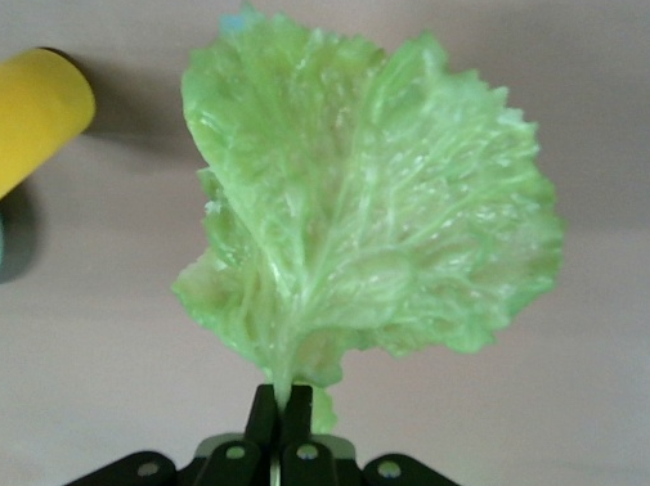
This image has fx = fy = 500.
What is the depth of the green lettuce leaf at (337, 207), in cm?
13.8
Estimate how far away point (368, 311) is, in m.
0.138
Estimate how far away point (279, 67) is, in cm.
12.6
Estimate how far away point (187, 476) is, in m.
0.115
